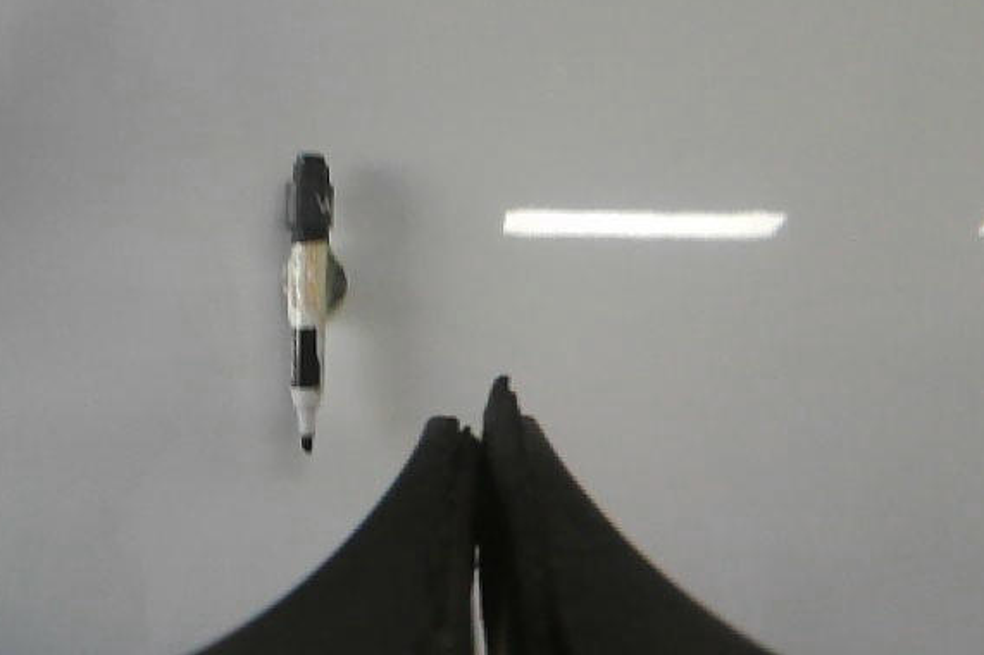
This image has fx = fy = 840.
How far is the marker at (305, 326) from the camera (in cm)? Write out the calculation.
Physical size ≈ 13.3 cm
Opposite edges: (303, 450), (310, 154)
Size in the image = √((310 - 303)² + (450 - 154)²) = 296 px
Depth = focal length × physical size / size in the image = 840 × 13.3 / 296 = 37.7 cm
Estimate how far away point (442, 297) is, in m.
0.405
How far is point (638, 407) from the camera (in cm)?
40.7
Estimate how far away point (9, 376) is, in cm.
39.8
